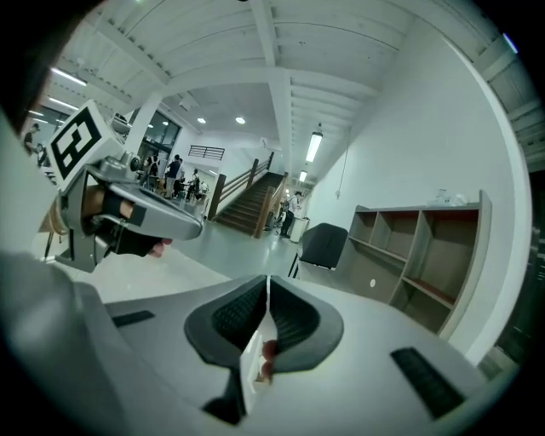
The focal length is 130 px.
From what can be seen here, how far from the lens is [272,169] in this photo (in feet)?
17.61

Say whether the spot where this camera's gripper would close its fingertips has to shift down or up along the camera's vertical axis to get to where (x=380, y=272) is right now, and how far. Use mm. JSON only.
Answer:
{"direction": "down", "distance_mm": 293}

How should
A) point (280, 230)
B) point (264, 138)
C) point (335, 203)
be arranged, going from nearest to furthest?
point (335, 203) → point (280, 230) → point (264, 138)

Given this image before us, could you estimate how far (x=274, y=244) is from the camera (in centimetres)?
292.8

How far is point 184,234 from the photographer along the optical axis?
4.76 inches

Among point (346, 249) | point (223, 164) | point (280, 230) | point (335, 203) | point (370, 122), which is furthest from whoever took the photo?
point (280, 230)

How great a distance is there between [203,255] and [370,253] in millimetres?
1694

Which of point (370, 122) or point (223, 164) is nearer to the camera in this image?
point (370, 122)

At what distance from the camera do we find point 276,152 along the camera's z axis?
5263mm

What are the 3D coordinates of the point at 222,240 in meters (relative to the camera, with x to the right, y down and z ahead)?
(-0.867, 0.442, 2.144)

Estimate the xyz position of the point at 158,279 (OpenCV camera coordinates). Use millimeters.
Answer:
(-1212, 689, 1021)

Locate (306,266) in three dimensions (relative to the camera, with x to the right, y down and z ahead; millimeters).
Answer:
(288, 422, 1005)

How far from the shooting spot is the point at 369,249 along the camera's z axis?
77.6cm

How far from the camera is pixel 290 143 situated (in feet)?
9.25

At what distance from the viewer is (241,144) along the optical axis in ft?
17.65

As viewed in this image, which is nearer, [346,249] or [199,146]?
[346,249]

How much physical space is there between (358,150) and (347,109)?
2.599ft

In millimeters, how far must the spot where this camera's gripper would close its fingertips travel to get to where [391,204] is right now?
974

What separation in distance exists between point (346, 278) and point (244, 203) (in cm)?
351.5

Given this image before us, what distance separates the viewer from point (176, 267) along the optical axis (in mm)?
1281

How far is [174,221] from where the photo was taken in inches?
4.33

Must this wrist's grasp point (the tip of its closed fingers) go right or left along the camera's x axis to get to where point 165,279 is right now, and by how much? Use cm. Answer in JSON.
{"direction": "left", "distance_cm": 115.2}

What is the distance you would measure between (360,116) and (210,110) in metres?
5.86

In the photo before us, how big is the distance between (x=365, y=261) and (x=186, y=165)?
25.289 ft

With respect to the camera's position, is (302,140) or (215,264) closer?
(215,264)

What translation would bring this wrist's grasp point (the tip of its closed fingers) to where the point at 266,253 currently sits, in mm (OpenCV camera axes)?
(-87, 626, 2131)

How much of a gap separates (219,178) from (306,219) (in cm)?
274.4
